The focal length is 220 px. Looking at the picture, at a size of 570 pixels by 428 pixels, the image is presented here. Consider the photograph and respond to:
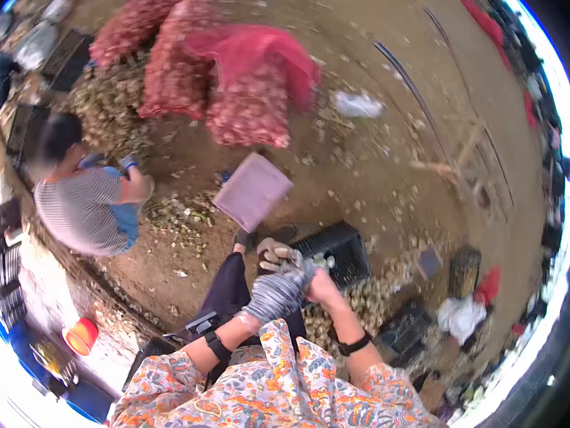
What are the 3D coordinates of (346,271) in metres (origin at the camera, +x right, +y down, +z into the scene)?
(0.385, 0.351, 1.286)

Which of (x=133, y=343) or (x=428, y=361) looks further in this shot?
(x=428, y=361)

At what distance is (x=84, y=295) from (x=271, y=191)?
1583mm

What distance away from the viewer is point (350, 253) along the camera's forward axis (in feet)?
3.97

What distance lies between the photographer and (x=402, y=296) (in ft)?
4.91

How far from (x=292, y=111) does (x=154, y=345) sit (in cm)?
178.3

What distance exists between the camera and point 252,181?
0.94m

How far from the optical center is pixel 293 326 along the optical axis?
520 millimetres

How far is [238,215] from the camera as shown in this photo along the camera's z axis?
96.6 cm

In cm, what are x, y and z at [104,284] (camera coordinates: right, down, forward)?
(-124.4, 49.6, 107.6)

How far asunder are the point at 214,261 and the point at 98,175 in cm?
82.8

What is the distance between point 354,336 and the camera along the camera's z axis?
36.6 centimetres

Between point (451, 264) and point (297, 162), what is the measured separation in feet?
5.59

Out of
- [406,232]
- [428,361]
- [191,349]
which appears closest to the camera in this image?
[191,349]

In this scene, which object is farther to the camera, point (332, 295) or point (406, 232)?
point (406, 232)

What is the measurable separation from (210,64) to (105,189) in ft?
2.49

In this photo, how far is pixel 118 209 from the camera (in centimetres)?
75.0

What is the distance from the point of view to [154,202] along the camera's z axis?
3.544ft

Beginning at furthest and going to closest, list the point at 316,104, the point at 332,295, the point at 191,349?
the point at 316,104, the point at 332,295, the point at 191,349

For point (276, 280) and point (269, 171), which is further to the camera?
point (269, 171)

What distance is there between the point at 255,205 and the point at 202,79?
0.66 meters

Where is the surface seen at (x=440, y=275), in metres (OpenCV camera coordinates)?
(1.465, 0.554, 1.596)

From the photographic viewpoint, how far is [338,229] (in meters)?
1.16
